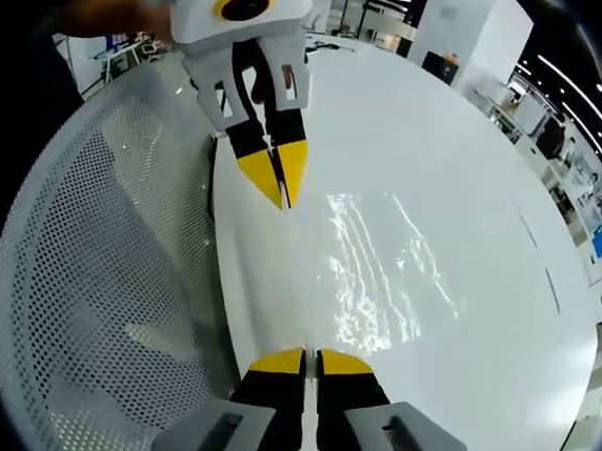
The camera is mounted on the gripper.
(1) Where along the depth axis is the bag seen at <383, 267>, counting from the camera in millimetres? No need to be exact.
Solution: 208
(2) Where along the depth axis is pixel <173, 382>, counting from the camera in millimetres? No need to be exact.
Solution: 98
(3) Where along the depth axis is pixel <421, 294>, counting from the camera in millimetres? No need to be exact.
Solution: 195
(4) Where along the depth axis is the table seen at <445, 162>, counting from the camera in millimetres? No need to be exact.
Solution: 346
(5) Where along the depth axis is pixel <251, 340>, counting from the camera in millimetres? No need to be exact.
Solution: 156
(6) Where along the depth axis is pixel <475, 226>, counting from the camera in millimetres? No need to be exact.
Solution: 265
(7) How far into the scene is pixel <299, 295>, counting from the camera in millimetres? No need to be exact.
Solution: 182
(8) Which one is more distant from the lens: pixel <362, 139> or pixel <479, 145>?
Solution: pixel <479, 145>
